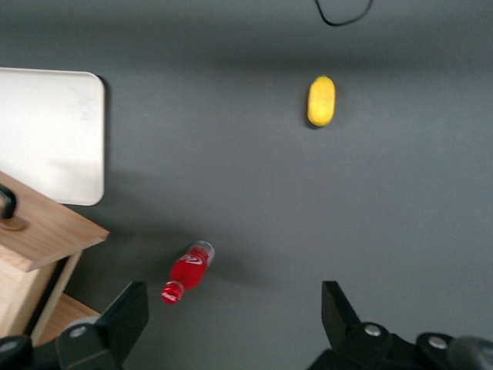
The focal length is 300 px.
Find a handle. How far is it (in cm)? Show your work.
Location: (5, 193)
Endpoints: (8, 189), (8, 218)
Size in pixels = 218 − 189 = 29 px
Physical size ≈ 3.5 cm
Depth = focal length × physical size ÷ size in pixels = 300 × 3.5 ÷ 29 = 36.2 cm
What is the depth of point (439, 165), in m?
0.573
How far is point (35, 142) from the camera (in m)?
0.611
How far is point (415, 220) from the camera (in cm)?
58.8
